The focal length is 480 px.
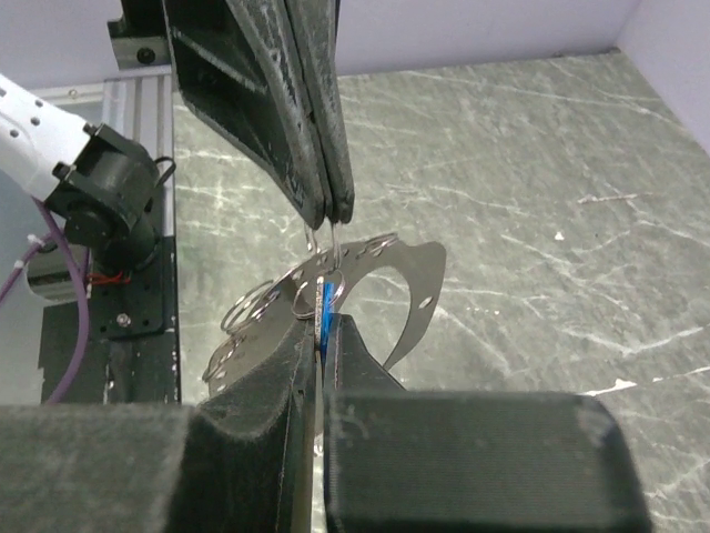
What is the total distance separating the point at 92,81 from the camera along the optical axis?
655 millimetres

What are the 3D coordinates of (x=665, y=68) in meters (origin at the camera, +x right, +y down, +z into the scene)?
(0.459, -0.294, 0.713)

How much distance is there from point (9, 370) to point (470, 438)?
0.528 m

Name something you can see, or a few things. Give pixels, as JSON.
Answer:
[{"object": "blue key", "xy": [327, 302]}]

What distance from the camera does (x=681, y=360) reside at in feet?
1.611

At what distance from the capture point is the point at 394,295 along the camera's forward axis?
509mm

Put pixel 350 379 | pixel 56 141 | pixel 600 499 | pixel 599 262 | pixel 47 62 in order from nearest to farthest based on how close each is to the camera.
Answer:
pixel 600 499, pixel 350 379, pixel 56 141, pixel 599 262, pixel 47 62

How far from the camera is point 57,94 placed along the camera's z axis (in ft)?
2.095

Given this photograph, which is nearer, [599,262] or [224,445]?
[224,445]

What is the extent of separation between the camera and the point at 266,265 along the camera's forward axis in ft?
1.702

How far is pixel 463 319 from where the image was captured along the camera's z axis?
0.500 meters

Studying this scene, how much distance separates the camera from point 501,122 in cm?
66.6

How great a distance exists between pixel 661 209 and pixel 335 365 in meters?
0.639

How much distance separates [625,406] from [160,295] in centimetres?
46.6

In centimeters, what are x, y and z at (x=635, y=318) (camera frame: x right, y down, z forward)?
(29.7, 5.5, 51.4)

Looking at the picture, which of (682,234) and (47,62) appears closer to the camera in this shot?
(682,234)

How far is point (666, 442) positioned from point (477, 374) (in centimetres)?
18.0

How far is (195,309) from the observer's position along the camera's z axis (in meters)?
0.486
